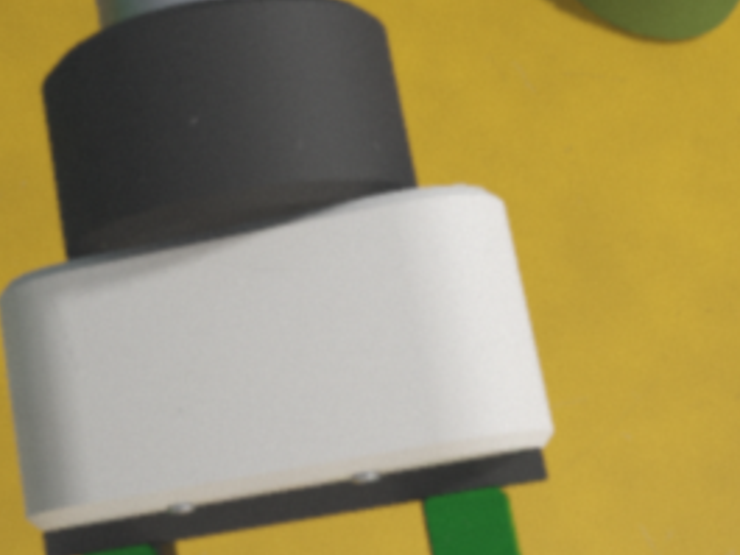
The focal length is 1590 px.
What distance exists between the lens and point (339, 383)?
285 mm

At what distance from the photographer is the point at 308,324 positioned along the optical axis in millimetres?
287

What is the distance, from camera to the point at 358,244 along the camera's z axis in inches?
11.33

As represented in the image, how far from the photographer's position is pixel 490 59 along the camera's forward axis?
0.562 m

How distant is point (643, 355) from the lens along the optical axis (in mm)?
509

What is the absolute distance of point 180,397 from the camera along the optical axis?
288 millimetres

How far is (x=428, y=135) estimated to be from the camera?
534 mm

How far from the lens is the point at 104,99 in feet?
0.945
